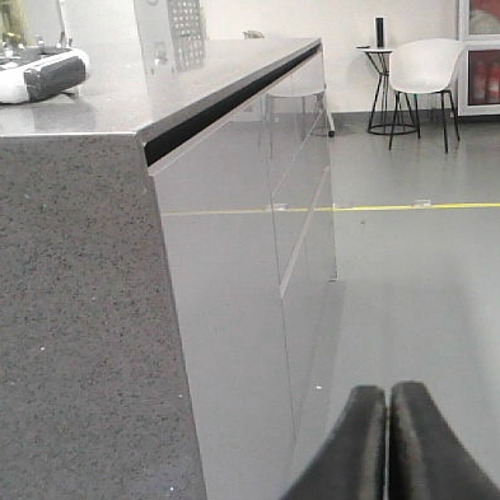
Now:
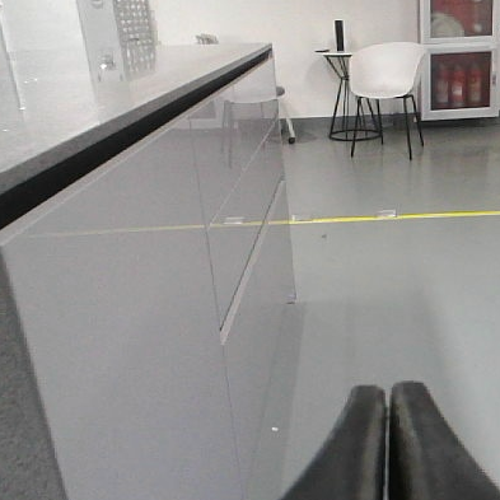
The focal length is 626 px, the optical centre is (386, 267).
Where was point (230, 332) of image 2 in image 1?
[287, 291]
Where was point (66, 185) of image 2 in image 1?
[187, 144]
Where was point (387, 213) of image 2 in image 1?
[423, 202]
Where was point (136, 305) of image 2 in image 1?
[227, 247]
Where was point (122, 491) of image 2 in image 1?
[217, 390]
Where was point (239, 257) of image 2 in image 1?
[294, 228]
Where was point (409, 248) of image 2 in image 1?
[443, 235]
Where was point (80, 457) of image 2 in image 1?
[194, 351]
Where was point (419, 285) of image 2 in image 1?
[452, 268]
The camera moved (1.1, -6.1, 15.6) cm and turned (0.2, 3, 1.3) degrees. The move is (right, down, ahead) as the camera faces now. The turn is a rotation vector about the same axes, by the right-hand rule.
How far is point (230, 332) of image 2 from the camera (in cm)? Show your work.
Match in image 1: (287, 291)
Lens distortion: small
With the camera's turn undone = (287, 291) rotated by (-0.2, -3, -1.3) degrees = (254, 296)
Disparity in y = 296 − 332 = -36 px
Pixels from centre = 296 − 267 = 29 px
Depth = (focal length × move down − pixels from centre × move ahead) ÷ disparity = (626 × (-6.1) − 29 × 15.6) ÷ (-36) = (-3818.6 − 452.4) ÷ (-36) = -4271 ÷ (-36) = 118.6 cm
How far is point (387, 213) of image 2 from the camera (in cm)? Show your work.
Match in image 1: (423, 202)
Lens distortion: small
With the camera's turn undone = (423, 202) rotated by (-0.2, -3, -1.3) degrees = (389, 204)
Disparity in y = 204 − 213 = -9 px, too small to triangulate
Estimated depth ≈ 338.7 cm
